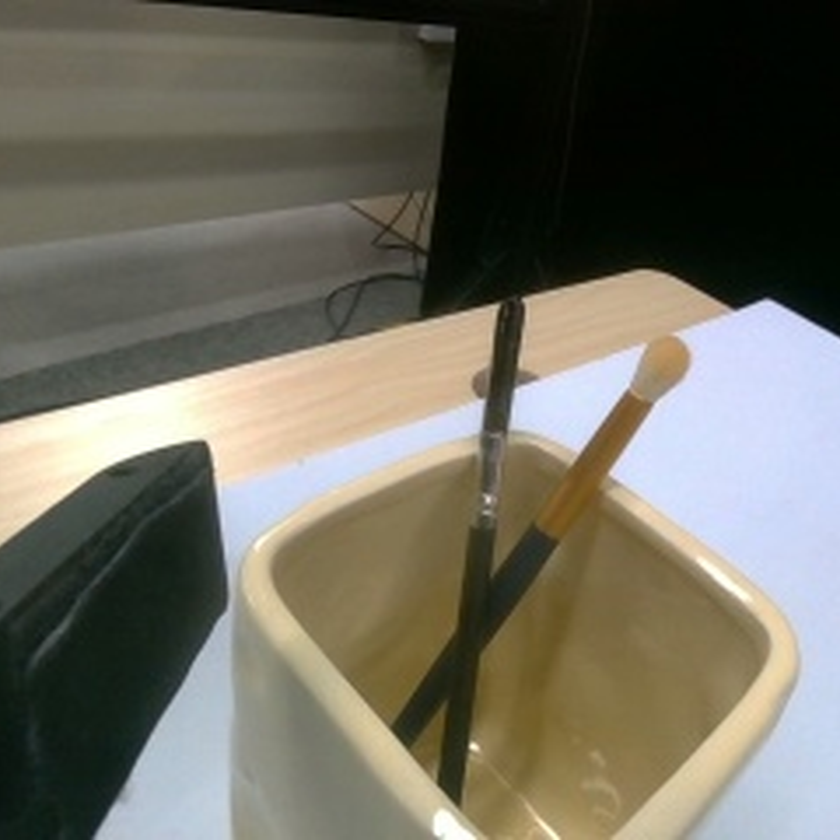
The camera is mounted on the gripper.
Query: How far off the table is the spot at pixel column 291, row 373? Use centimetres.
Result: 0.0 centimeters.
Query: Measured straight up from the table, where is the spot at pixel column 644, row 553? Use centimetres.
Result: 10.5 centimeters.
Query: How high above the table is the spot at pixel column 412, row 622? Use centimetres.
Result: 6.9 centimeters.
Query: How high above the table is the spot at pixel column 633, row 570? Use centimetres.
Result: 9.9 centimeters.
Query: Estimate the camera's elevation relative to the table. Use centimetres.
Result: 20.9 centimeters.
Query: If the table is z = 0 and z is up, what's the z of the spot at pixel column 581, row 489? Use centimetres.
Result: 11.5 centimeters.
